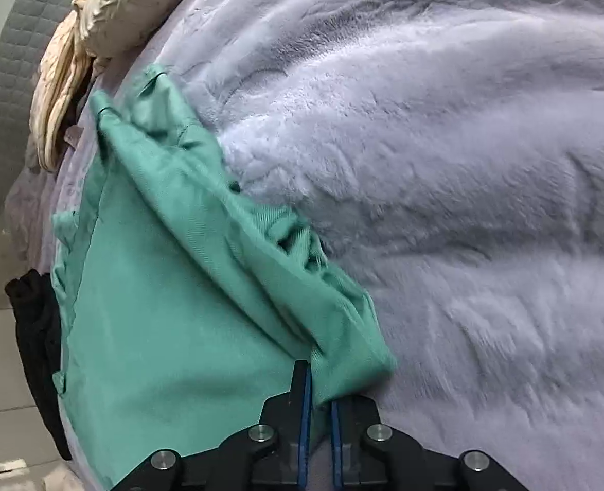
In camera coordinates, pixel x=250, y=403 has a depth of 11.6 centimetres.
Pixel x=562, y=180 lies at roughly 6.2 centimetres from the camera.
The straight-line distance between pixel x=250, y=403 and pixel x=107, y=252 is 17.0 centimetres.
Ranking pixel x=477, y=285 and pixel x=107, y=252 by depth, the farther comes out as pixel x=107, y=252.
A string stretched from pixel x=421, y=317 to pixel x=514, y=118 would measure 6.7 centimetres.
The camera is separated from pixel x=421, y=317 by 8.7 centimetres.
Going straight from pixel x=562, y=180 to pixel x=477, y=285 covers 3.9 centimetres.
